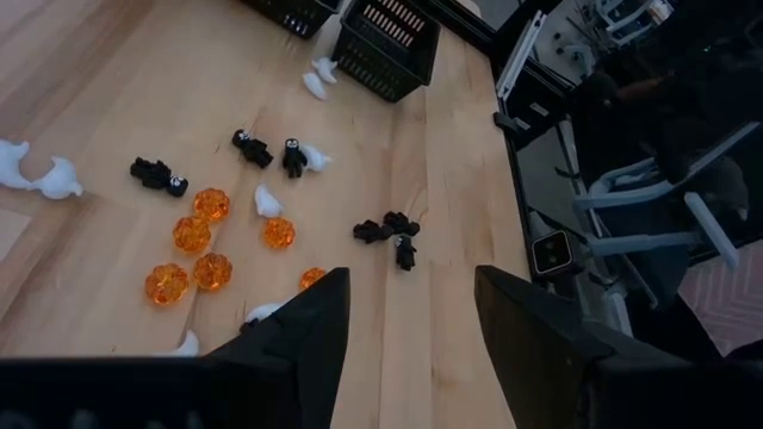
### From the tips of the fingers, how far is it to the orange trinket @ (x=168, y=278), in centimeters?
It's 18.0 centimetres.

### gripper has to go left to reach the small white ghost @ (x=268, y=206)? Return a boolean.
True

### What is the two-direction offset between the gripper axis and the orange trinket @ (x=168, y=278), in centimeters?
It's 13.7 centimetres left and 5.5 centimetres down.

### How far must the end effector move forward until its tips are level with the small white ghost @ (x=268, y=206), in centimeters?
17.7 centimetres along the approach axis.

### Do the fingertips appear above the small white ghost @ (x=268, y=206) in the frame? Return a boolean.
False.

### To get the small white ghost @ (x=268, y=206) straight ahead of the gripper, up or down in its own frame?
Move the gripper down.

